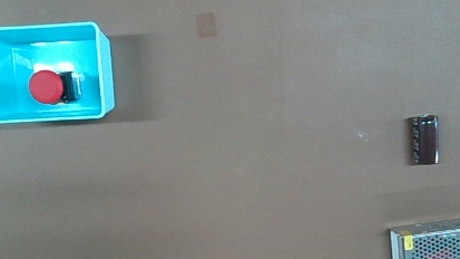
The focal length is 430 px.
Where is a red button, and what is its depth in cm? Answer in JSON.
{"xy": [46, 83], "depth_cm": 49.0}
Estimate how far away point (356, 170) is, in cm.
57.6
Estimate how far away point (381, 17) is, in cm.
54.8
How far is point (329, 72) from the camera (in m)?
0.559
